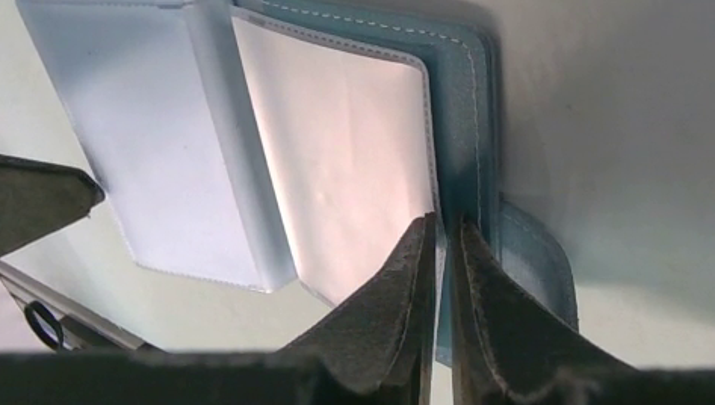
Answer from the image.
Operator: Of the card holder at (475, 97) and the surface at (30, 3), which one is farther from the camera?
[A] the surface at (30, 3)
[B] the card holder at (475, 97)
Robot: A
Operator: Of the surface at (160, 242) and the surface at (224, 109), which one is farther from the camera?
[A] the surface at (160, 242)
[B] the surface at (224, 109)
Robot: A
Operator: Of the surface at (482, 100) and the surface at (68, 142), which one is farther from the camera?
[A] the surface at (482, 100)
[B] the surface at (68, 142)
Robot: B
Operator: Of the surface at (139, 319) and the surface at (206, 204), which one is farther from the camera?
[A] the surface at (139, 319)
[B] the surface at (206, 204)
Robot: A
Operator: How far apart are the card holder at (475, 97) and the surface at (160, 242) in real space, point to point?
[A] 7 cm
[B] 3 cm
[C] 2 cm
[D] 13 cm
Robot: D
